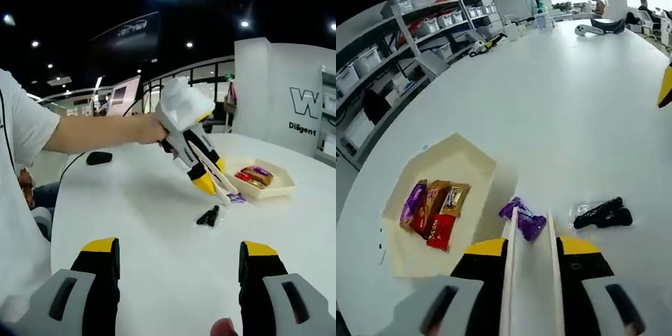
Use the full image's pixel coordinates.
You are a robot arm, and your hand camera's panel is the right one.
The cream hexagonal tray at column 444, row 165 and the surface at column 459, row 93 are 30.8cm apart.
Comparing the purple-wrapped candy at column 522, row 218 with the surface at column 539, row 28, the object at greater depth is the surface at column 539, row 28.
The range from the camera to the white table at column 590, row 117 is 19.8cm.
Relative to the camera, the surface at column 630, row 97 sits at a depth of 19.0cm.
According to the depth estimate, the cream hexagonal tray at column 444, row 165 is 24.9cm from the camera.
